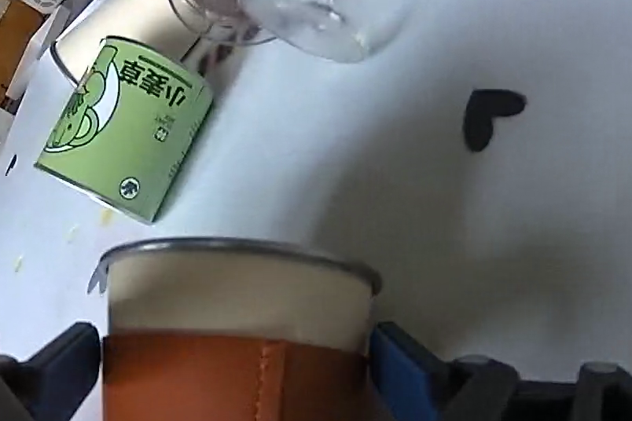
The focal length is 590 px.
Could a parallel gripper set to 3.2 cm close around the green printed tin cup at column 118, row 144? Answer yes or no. No.
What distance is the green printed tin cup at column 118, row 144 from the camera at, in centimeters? Around 28.8 cm.
